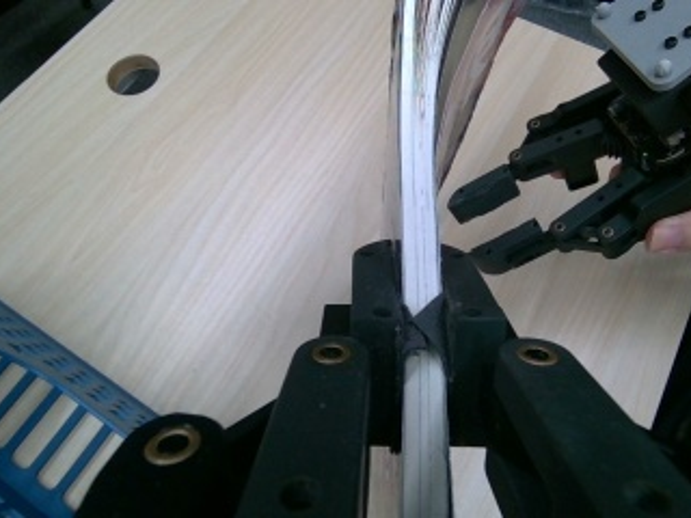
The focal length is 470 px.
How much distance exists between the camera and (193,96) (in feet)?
1.44

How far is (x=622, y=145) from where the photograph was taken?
0.23m

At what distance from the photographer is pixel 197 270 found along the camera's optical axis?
37.0 centimetres

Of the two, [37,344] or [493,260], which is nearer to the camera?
[493,260]

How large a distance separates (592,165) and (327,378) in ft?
0.82

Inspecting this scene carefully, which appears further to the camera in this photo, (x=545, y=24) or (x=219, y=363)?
(x=545, y=24)

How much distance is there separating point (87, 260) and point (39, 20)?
141.7 cm

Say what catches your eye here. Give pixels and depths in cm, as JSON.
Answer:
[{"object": "wooden table", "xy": [182, 184], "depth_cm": 40.3}, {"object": "magazine", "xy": [419, 203], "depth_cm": 9.5}]

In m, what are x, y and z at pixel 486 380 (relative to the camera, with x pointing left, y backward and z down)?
(-0.024, -0.079, 0.021)

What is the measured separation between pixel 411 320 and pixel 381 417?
0.02 m

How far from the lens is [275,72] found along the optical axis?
445 millimetres

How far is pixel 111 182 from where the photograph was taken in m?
0.41

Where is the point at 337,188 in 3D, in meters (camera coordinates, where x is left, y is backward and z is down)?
(0.006, -0.392, -0.059)

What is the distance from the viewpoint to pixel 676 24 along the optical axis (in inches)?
6.65

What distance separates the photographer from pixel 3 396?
13.47 inches

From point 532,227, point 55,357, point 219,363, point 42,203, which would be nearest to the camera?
point 532,227

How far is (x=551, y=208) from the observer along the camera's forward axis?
1.226 ft

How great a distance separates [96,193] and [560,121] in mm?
363
